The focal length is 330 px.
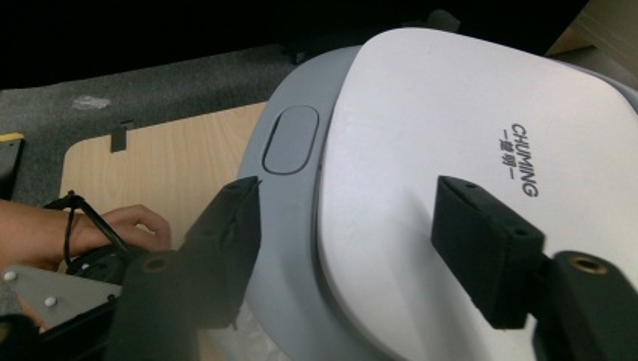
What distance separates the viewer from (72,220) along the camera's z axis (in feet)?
0.92

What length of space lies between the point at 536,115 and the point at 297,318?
0.506 ft

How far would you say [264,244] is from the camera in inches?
4.83

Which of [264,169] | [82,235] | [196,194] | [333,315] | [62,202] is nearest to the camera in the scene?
[333,315]

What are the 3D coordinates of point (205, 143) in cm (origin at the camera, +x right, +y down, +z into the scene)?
(-16.3, -5.2, 47.1)

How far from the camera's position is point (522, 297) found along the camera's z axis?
0.07 meters

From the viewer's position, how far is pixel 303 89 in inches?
6.64

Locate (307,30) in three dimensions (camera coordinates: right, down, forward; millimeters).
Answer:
(-48, -678, 1482)

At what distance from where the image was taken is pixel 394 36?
0.603 ft

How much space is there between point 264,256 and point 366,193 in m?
0.04

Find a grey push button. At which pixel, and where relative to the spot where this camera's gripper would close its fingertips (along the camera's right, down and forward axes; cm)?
[291, 139], offset (-2.1, -2.5, 3.6)

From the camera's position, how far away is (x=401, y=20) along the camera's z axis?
1577mm

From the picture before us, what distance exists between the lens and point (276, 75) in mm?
1542

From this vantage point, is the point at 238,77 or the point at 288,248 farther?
the point at 238,77

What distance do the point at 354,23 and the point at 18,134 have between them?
4.913 feet

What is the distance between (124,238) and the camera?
275 mm

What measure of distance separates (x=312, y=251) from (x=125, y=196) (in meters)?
0.39

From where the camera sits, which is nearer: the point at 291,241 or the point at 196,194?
the point at 291,241
